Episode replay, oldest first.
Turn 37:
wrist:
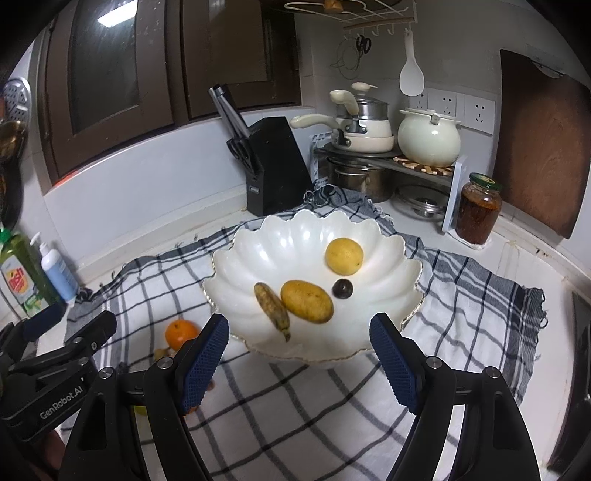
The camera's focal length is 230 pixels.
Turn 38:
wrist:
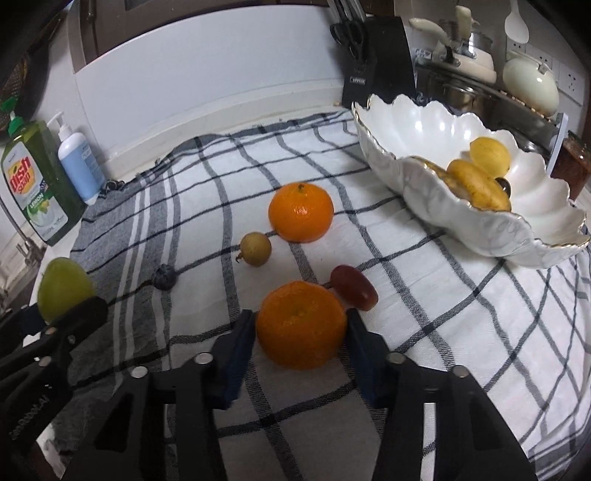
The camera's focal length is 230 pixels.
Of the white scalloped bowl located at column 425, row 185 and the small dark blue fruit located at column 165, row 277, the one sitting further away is the small dark blue fruit.
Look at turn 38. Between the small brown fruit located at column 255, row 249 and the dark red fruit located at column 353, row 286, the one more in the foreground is the dark red fruit.
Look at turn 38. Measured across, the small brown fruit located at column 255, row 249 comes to 0.024m.
